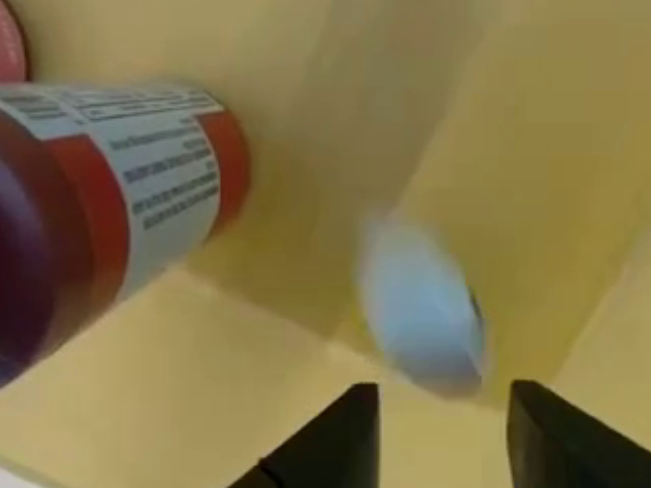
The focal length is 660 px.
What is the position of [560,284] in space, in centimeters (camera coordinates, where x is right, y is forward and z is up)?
(5.1, 13.9, -0.9)

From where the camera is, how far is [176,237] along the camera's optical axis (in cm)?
11.3

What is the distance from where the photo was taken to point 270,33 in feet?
0.449

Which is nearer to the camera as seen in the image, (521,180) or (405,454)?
(521,180)

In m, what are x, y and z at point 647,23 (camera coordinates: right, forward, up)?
(0.061, 0.124, 0.042)

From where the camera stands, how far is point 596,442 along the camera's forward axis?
77 millimetres

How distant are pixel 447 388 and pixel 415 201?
1.63 inches

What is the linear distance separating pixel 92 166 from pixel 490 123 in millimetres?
78

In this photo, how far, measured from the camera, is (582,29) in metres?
0.126

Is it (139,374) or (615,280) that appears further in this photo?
(139,374)

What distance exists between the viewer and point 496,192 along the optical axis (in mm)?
137

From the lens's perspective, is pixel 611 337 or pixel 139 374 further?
pixel 139 374

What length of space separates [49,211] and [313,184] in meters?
0.069

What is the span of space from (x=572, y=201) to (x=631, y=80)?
0.084 feet

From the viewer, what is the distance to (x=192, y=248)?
125 mm

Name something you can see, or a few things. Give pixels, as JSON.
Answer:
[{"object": "small bottle", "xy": [419, 315]}]

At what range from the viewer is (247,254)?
0.150 m

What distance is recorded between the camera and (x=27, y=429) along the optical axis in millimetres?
172
